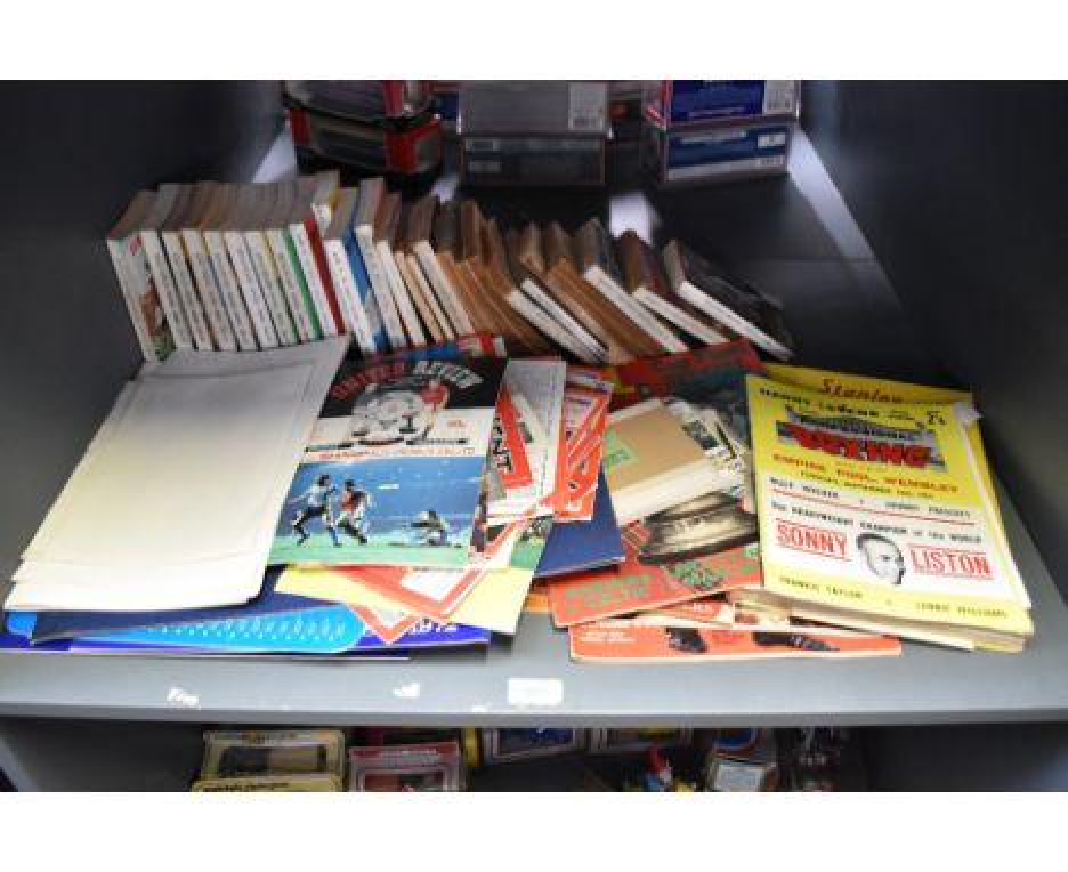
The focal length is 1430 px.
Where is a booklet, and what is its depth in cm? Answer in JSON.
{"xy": [393, 466], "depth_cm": 126.5}
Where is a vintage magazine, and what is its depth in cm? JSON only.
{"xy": [717, 644], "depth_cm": 117.8}
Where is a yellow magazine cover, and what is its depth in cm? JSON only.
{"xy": [879, 510], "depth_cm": 123.7}
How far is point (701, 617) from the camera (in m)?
1.192
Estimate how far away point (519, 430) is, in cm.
131.3
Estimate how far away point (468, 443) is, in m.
1.280
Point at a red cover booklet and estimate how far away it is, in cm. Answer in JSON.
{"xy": [649, 585], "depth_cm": 120.7}
